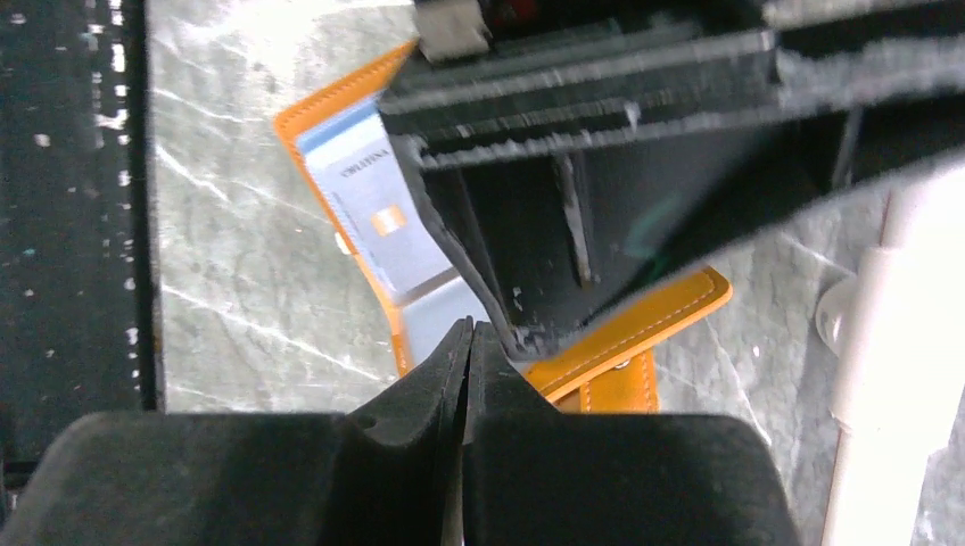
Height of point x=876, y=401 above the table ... 5.5cm
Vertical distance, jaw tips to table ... 5.5cm
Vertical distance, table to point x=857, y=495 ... 5.2cm
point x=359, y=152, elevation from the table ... 1.5cm
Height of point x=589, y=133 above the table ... 13.3cm
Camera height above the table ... 19.9cm
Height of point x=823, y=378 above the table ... 0.0cm
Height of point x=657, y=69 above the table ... 13.9cm
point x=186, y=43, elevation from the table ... 0.0cm
